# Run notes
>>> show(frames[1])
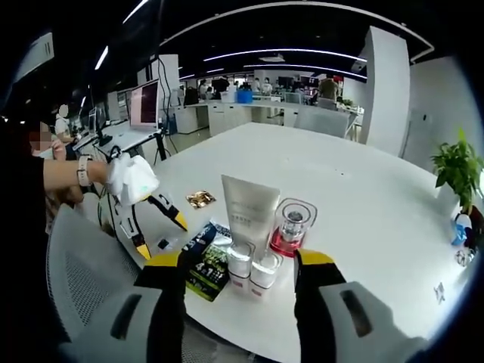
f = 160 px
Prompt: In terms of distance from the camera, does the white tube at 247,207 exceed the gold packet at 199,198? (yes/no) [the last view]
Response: no

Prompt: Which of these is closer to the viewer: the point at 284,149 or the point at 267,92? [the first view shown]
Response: point at 284,149

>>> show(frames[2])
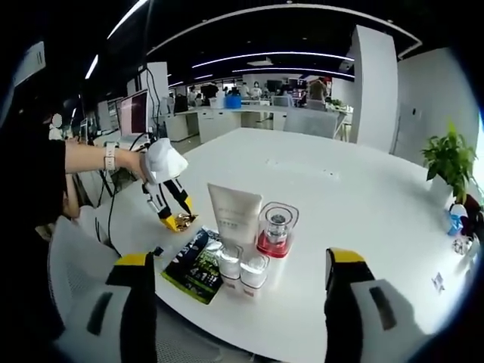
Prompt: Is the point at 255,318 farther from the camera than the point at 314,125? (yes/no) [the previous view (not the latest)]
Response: no

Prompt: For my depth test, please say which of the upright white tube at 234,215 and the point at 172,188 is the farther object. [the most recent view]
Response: point at 172,188

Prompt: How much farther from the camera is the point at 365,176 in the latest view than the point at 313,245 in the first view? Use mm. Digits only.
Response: 232

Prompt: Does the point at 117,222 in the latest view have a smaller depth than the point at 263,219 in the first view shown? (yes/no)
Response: no

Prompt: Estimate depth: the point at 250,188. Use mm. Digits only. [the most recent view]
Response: 486

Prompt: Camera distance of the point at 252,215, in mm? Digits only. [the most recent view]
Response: 157

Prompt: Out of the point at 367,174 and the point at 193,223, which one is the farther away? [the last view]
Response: point at 367,174

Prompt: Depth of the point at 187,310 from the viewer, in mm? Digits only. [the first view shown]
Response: 178

